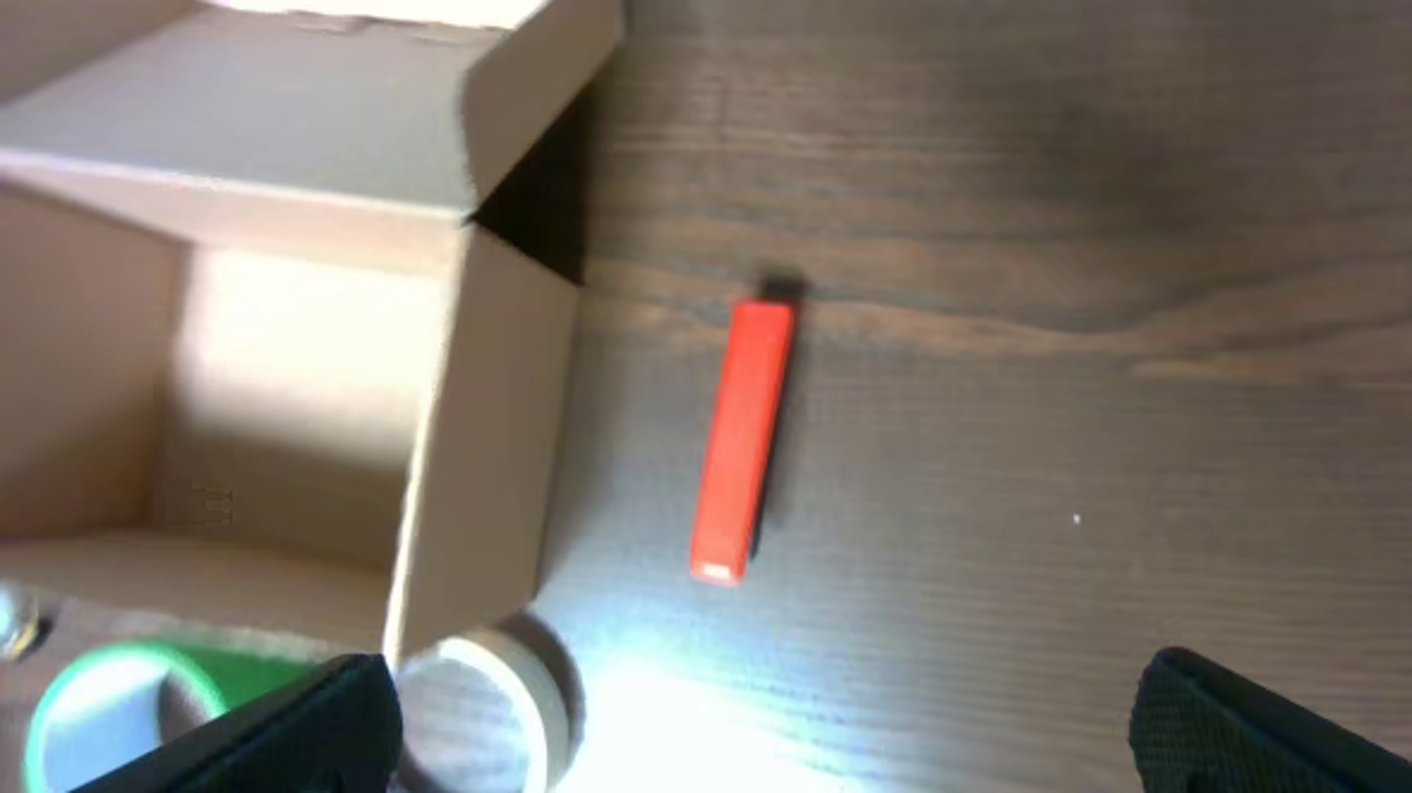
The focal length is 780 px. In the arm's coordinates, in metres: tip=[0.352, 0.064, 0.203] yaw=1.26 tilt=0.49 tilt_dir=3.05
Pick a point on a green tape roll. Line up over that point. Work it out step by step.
Green tape roll: pixel (140, 691)
Going straight down, the gripper lands at: (825, 545)
Gap right in the image ≈ -0.289 m
Gap up in the image ≈ -0.068 m
Image right, in the arm's axes = (cos(yaw), sin(yaw)) = (cos(1.26), sin(1.26)) = (0.306, 0.952)
Image up, in the arm's axes = (-sin(yaw), cos(yaw)) = (-0.952, 0.306)
Move = gap right × image right + gap up × image up = -0.289 × (0.306, 0.952) + (-0.068) × (-0.952, 0.306) = (-0.024, -0.296) m
Goal = tip + move = (0.352, 0.064) + (-0.024, -0.296) = (0.328, -0.232) m
Length of the move = √((-0.024)² + (-0.296)²) = 0.297 m
Lined up before the move (within 0.02 m)? 0.297 ≥ 0.02, so no
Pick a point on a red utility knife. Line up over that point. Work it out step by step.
Red utility knife: pixel (763, 319)
Going straight down, the gripper lands at: (825, 545)
Gap right in the image ≈ -0.022 m
Gap up in the image ≈ 0.083 m
Image right, in the arm's axes = (cos(yaw), sin(yaw)) = (cos(1.26), sin(1.26)) = (0.306, 0.952)
Image up, in the arm's axes = (-sin(yaw), cos(yaw)) = (-0.952, 0.306)
Move = gap right × image right + gap up × image up = -0.022 × (0.306, 0.952) + 0.083 × (-0.952, 0.306) = (-0.086, 0.004) m
Goal = tip + move = (0.352, 0.064) + (-0.086, 0.004) = (0.266, 0.068) m
Length of the move = √((-0.086)² + 0.004²) = 0.086 m
Lined up before the move (within 0.02 m)? 0.086 ≥ 0.02, so no
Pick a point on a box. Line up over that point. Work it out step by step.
Box: pixel (284, 343)
Going straight down, the gripper lands at: (825, 545)
Gap right in the image ≈ -0.237 m
Gap up in the image ≈ 0.083 m
Image right, in the arm's axes = (cos(yaw), sin(yaw)) = (cos(1.26), sin(1.26)) = (0.306, 0.952)
Image up, in the arm's axes = (-sin(yaw), cos(yaw)) = (-0.952, 0.306)
Move = gap right × image right + gap up × image up = -0.237 × (0.306, 0.952) + 0.083 × (-0.952, 0.306) = (-0.152, -0.200) m
Goal = tip + move = (0.352, 0.064) + (-0.152, -0.200) = (0.200, -0.136) m
Length of the move = √((-0.152)² + (-0.200)²) = 0.251 m
Lined up before the move (within 0.02 m)? 0.251 ≥ 0.02, so no
